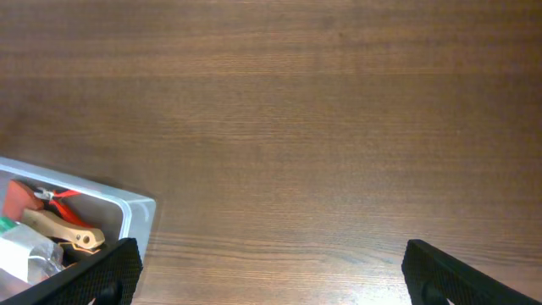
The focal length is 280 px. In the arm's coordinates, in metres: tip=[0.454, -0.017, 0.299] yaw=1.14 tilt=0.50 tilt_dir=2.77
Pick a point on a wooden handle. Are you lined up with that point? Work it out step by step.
Wooden handle: pixel (42, 220)
Spot straight below the gripper: (276, 190)
Offset right in the picture ≈ -0.333 m
Offset up in the picture ≈ -0.045 m
Picture right, in the arm's axes = (cos(yaw), sin(yaw)) = (cos(1.14), sin(1.14)) = (0.418, 0.909)
Picture up, in the arm's axes = (-sin(yaw), cos(yaw)) = (-0.909, 0.418)
Move = offset right × picture right + offset up × picture up = -0.333 × (0.418, 0.909) + (-0.045) × (-0.909, 0.418) = (-0.098, -0.322) m
Goal = tip + move = (0.454, -0.017) + (-0.098, -0.322) = (0.356, -0.339) m
Distance to move = √((-0.098)² + (-0.322)²) = 0.337 m
Lined up (within 0.02 m)? 0.337 ≥ 0.02, so no
